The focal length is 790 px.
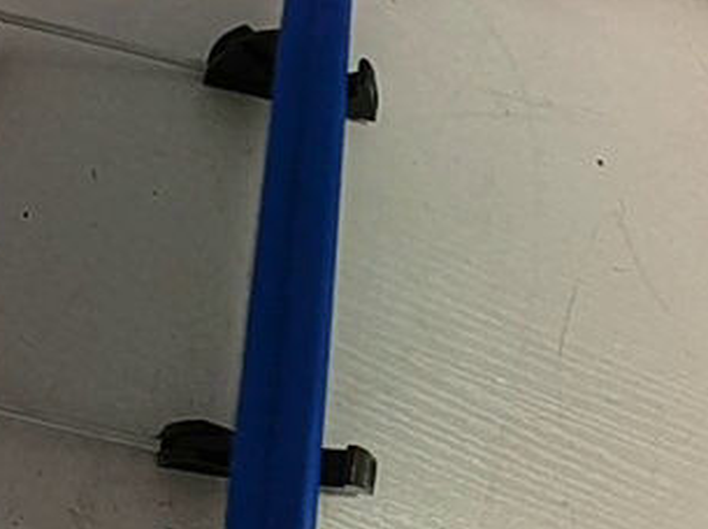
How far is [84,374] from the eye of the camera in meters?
0.257

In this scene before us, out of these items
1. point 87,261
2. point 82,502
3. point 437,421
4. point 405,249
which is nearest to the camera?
point 82,502

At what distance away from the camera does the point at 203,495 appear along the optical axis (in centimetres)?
25.5

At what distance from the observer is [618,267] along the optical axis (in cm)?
35.8

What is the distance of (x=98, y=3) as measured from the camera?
1.037 ft

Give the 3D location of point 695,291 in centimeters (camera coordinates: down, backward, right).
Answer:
(1.4, -37.1, 17.1)

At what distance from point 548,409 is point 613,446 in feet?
0.119

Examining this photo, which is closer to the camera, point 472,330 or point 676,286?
point 472,330

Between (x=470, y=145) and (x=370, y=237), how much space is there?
0.073 metres

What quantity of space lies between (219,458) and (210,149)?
12.3 centimetres

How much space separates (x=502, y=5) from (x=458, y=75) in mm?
64

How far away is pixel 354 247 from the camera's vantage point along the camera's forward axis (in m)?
0.313

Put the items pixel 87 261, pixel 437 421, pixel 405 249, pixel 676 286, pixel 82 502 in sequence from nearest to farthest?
pixel 82 502 → pixel 87 261 → pixel 437 421 → pixel 405 249 → pixel 676 286

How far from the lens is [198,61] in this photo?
1.051 ft

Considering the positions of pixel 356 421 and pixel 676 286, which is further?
pixel 676 286

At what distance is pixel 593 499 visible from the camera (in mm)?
307

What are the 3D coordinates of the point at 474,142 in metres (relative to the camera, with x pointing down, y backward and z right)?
(-0.055, -0.355, 0.055)

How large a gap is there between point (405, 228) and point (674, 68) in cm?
22.7

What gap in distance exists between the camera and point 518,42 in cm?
39.4

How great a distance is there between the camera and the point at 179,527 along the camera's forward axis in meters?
0.249

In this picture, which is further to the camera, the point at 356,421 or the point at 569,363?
the point at 569,363

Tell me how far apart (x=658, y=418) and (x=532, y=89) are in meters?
0.171

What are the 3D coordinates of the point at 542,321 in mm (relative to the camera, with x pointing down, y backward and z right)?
(24, -330, 80)
